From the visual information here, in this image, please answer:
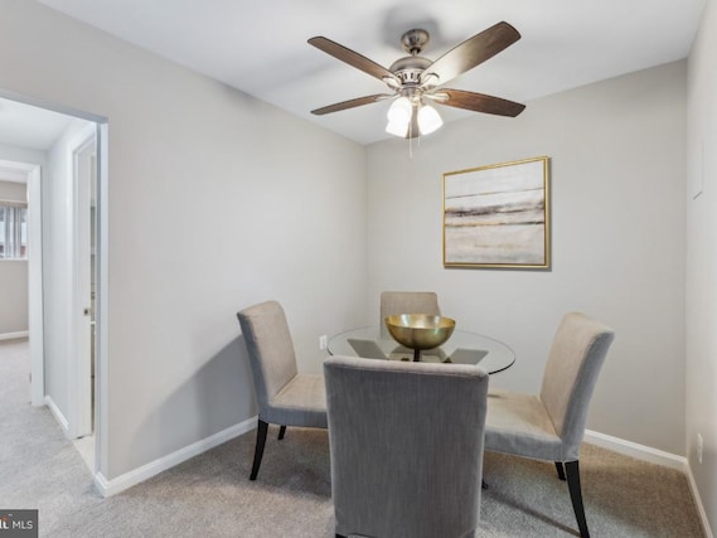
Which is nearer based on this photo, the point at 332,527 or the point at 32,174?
the point at 332,527

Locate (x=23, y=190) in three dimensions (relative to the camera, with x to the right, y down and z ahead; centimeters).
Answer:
(-499, -116, 515)

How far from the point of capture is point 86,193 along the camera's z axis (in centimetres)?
234

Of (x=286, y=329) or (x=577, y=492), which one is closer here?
(x=577, y=492)

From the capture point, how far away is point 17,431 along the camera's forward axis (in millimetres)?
2438

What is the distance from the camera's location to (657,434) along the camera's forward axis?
6.95 ft

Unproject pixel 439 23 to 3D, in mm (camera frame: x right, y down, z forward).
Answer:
(385, -1177, 1686)

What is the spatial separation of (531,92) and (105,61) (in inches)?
100

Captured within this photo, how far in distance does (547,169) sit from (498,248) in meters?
0.64

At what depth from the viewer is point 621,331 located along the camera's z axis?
2.23 m

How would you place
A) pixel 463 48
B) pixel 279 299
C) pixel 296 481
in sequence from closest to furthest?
1. pixel 463 48
2. pixel 296 481
3. pixel 279 299

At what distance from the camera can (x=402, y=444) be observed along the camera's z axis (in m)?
1.13

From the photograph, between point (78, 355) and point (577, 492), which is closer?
point (577, 492)

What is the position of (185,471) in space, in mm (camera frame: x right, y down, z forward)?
(-983, 1153, 1980)

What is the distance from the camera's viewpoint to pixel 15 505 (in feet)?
5.54

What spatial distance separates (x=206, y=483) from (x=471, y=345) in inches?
65.5

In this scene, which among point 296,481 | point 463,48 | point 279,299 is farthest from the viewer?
point 279,299

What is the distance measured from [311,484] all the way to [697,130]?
2.68 metres

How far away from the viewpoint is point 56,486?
1.84 metres

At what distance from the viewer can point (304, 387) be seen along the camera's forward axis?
2.05 meters

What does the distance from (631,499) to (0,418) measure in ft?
13.7

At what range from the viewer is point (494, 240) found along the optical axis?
106 inches

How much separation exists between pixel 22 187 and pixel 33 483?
205 inches
